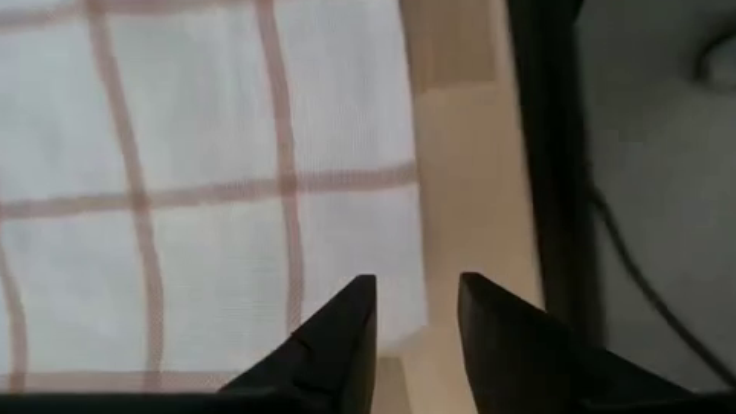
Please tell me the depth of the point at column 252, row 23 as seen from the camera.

roughly 16.5 centimetres

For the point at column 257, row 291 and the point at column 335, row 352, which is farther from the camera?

the point at column 257, row 291

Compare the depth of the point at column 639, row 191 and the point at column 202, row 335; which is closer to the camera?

the point at column 202, row 335

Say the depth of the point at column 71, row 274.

roughly 18.8 centimetres

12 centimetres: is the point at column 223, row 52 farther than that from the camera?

yes

